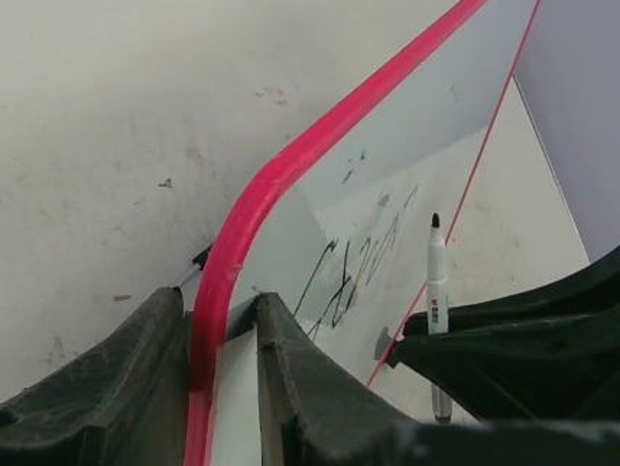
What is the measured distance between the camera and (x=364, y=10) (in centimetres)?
69.6

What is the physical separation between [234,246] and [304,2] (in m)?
0.55

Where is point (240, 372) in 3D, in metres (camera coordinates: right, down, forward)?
(-0.016, 0.033, 0.145)

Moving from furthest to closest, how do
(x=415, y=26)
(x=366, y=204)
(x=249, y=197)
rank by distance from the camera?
(x=415, y=26) > (x=366, y=204) > (x=249, y=197)

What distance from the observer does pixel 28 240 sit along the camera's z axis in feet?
1.13

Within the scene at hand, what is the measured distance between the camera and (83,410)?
7.4 cm

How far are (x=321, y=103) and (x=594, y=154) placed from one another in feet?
1.75

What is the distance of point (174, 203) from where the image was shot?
428 mm

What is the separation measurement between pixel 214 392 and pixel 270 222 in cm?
4.1

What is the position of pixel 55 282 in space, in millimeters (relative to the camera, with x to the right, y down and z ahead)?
(-147, 29, 348)

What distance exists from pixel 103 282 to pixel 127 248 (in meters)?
0.03

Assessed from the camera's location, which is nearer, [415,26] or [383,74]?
[383,74]

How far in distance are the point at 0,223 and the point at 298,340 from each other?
0.941ft

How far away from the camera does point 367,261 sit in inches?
9.72

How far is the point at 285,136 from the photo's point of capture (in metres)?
0.54

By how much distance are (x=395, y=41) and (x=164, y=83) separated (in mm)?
350

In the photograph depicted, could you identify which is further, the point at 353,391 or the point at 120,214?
the point at 120,214

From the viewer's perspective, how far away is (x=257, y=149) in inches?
19.86

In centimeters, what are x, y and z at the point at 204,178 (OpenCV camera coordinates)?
(-7.8, -4.0, 45.4)

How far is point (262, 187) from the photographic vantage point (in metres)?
0.13

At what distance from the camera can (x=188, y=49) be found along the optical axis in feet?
1.59

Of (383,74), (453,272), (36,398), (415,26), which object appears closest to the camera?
(36,398)
